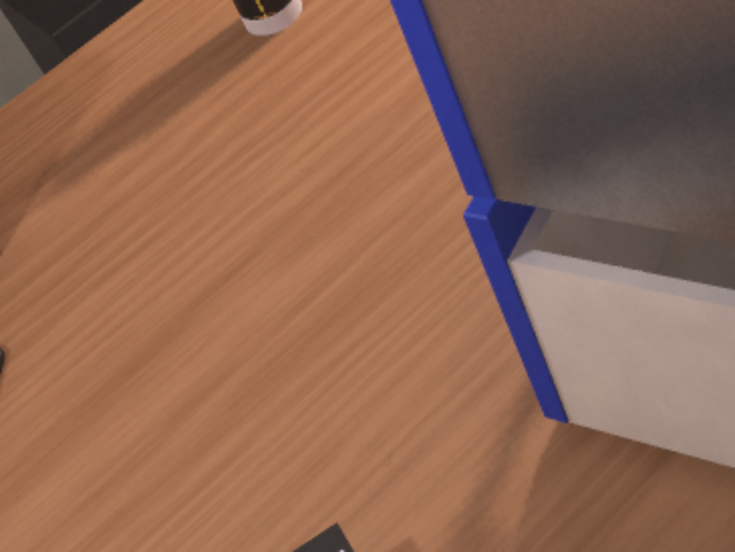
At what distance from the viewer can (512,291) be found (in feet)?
1.82

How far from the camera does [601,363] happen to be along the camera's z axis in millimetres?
570

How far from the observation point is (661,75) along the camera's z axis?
408 millimetres

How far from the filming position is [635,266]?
64.3cm

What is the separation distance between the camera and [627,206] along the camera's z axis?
47.1cm

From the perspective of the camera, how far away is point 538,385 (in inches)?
24.05

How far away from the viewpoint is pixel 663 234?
668 mm

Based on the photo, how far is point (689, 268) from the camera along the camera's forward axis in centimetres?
66.0
